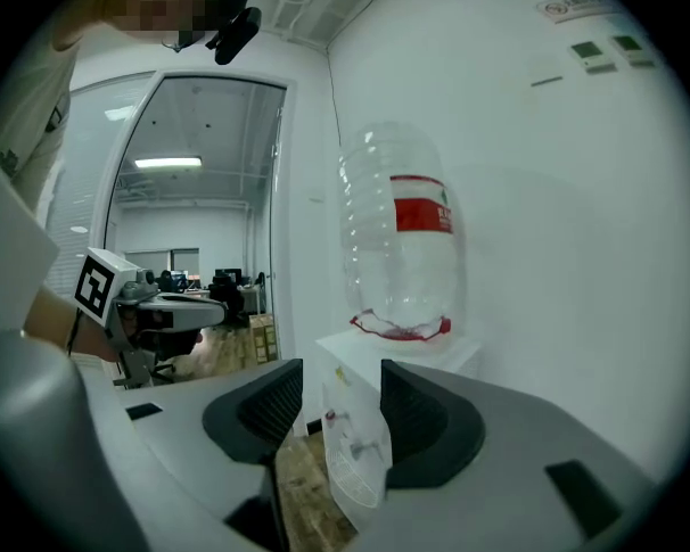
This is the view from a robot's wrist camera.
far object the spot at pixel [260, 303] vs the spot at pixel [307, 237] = spot at pixel [260, 303]
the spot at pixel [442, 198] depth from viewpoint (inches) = 11.1
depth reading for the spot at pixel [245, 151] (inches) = 106.2
